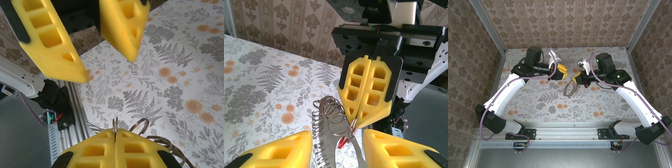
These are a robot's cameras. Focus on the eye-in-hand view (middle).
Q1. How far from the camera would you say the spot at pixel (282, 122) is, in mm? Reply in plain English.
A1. Seen from the camera, the spot at pixel (282, 122) lies at a depth of 451 millimetres.

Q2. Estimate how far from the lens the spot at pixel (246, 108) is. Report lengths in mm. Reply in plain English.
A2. The photo places the spot at pixel (246, 108) at a depth of 450 millimetres.

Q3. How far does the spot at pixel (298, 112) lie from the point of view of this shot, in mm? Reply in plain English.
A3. The spot at pixel (298, 112) lies at roughly 491 millimetres from the camera.

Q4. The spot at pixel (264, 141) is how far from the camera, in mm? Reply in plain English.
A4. From the viewpoint of this photo, the spot at pixel (264, 141) is 398 millimetres away.

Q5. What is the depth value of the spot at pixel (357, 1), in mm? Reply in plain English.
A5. The distance between the lens and the spot at pixel (357, 1) is 92 millimetres.

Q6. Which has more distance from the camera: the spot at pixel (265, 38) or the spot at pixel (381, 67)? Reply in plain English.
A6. Of the spot at pixel (381, 67) and the spot at pixel (265, 38), the more distant from the viewpoint is the spot at pixel (265, 38).

